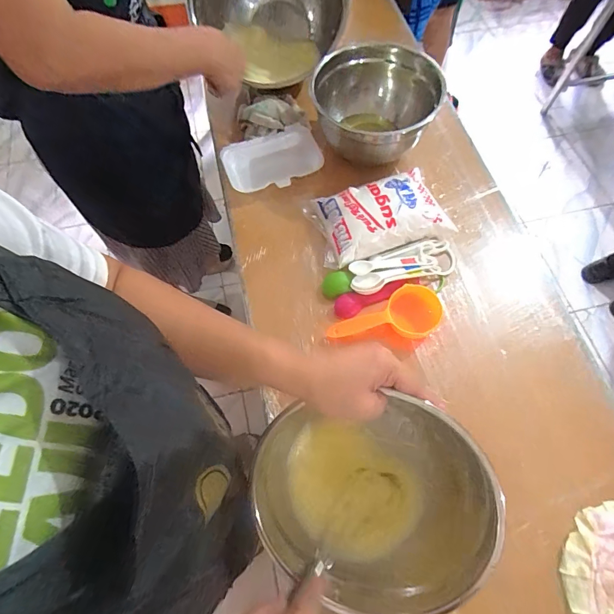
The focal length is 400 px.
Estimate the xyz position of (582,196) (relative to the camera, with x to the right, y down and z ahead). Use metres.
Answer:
(1.087, -0.439, 1.569)

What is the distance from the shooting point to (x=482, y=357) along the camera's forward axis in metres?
0.567

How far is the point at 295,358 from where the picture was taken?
338 millimetres

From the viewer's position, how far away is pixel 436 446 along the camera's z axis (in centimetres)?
46.6

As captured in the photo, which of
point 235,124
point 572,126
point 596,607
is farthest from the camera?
point 572,126

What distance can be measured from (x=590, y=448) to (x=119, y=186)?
819 mm

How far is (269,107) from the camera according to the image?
2.354 feet

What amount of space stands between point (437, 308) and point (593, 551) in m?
0.331

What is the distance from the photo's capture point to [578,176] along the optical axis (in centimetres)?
170.9

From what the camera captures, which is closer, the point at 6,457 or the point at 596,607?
the point at 6,457

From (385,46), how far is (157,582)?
2.596ft

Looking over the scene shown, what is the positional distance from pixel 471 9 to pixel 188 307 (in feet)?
7.470

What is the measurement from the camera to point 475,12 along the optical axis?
192.2 centimetres

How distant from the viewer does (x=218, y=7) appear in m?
0.789

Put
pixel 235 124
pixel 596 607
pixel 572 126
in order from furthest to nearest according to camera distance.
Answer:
pixel 572 126
pixel 235 124
pixel 596 607

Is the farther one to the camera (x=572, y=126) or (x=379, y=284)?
(x=572, y=126)

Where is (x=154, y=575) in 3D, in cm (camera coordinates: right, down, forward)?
(-13.0, 22.9, 33.8)

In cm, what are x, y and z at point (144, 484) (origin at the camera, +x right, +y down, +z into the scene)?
(-7.0, 7.7, 17.2)

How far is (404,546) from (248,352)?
0.976 ft

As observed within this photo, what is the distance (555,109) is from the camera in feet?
5.549

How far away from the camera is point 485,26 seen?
6.310 feet

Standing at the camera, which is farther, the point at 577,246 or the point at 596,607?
the point at 577,246

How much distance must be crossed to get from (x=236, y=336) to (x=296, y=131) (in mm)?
498
